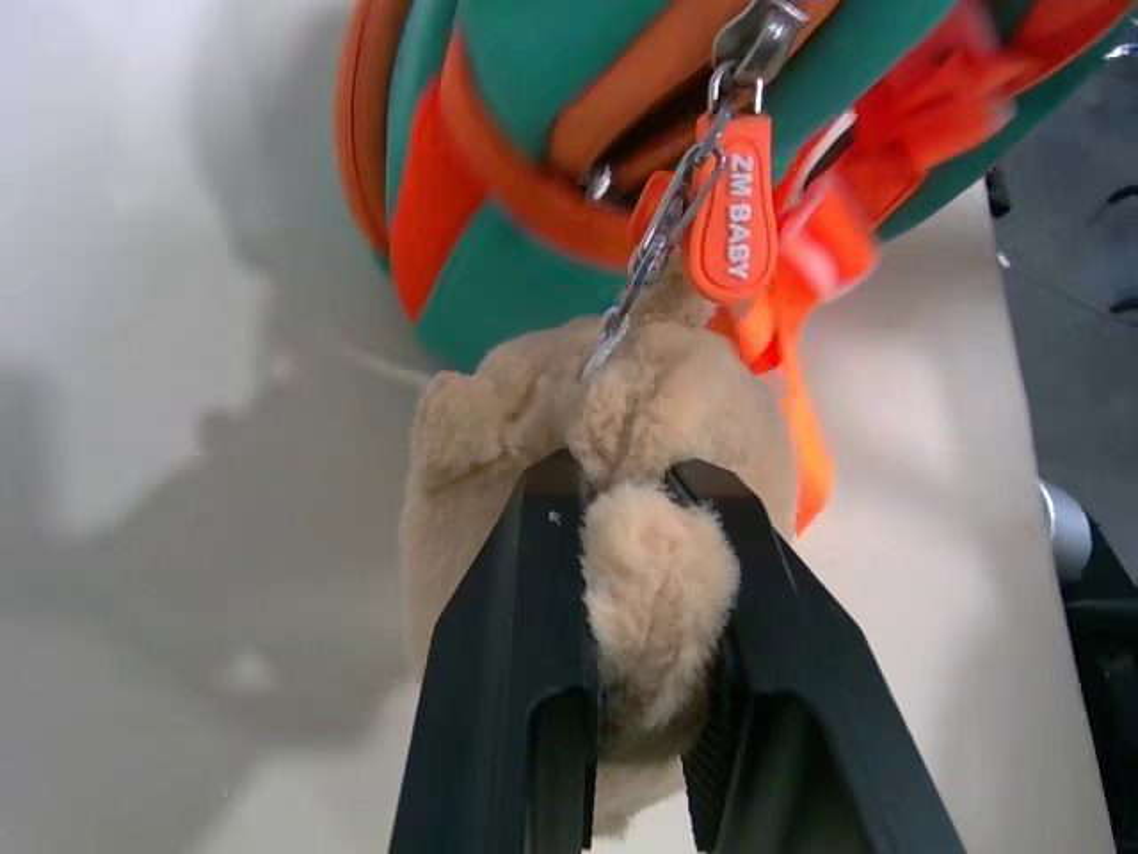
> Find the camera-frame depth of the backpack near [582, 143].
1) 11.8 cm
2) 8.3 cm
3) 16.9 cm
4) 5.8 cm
1
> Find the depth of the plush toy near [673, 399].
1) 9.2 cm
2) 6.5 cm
1
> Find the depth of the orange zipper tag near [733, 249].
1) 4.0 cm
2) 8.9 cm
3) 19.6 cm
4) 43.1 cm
2
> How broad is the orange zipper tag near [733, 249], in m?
0.010 m
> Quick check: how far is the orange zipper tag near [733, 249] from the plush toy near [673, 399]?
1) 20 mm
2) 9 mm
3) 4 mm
1
